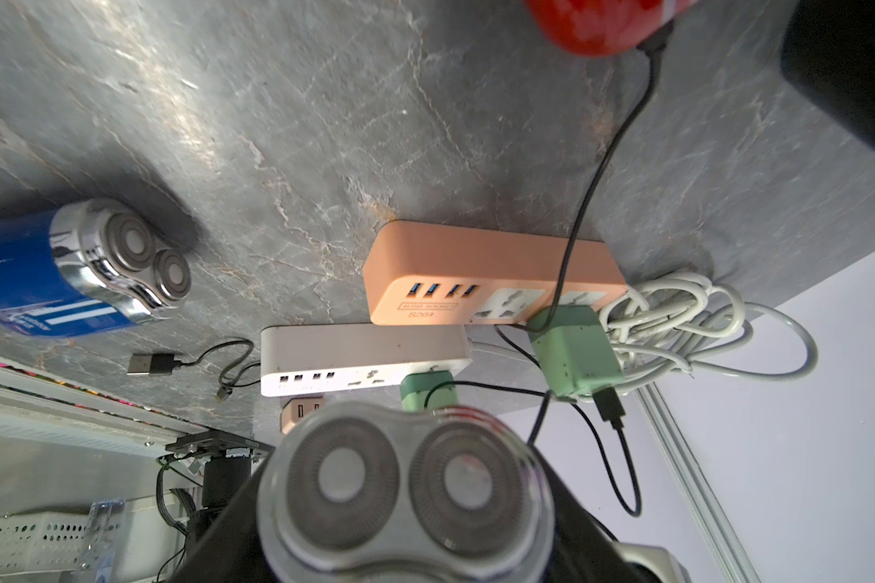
[request] Width across the green adapter near (x=574, y=351), please.
[reply] 44 millimetres wide.
[request] How far away from the viewer does the green adapter near (x=574, y=351) sit?
[reply] 201 millimetres from the camera.
